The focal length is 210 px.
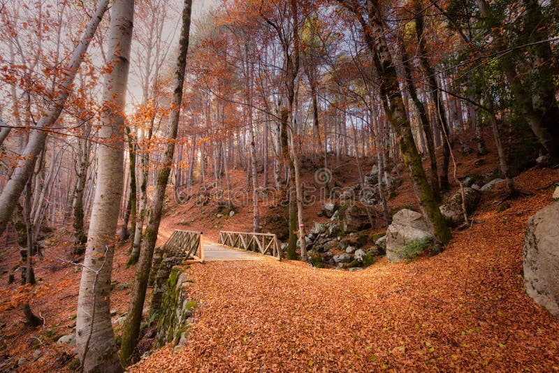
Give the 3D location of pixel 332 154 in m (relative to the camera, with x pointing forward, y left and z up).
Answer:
(27.86, -7.08, 4.27)

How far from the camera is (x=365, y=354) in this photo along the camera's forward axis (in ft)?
9.21

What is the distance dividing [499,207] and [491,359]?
5895mm

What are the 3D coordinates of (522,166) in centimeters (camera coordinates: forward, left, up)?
(822, -961, 79)

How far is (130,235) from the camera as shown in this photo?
49.2 ft

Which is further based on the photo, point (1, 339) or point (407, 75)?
point (407, 75)

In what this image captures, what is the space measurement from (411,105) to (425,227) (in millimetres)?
17262

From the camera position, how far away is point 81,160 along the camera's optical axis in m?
12.3

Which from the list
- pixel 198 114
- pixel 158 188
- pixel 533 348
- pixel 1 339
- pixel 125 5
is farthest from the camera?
pixel 198 114

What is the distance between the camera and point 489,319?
302 centimetres

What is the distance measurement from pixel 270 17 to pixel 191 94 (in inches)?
299

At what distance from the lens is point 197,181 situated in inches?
1073

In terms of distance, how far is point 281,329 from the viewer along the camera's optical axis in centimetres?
342

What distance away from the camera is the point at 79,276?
10.4 metres

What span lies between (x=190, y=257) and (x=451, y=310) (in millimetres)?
7281

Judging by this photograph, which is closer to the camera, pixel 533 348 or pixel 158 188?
pixel 533 348

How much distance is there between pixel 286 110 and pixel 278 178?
7.72 metres

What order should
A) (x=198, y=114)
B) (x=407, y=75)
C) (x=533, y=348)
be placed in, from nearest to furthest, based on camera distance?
(x=533, y=348), (x=407, y=75), (x=198, y=114)

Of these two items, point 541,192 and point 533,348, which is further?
point 541,192

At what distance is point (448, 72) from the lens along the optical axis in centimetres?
853

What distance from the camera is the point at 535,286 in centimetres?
317

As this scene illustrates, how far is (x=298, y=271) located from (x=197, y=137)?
2041 centimetres

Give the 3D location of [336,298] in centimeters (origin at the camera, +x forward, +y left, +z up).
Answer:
(447, -123, -242)
